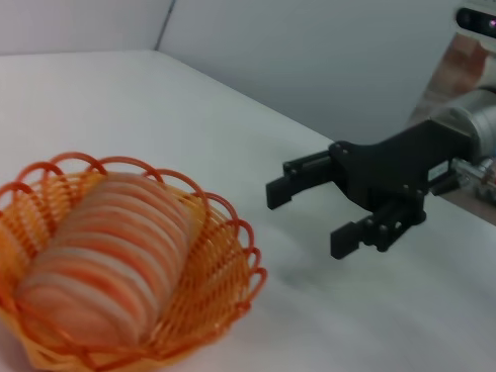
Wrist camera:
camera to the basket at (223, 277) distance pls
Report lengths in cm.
Approximately 35 cm.
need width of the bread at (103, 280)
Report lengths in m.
Approximately 0.06 m.
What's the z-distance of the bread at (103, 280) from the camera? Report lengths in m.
Approximately 0.26 m.
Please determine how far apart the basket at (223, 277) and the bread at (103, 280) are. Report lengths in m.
Approximately 0.10 m.
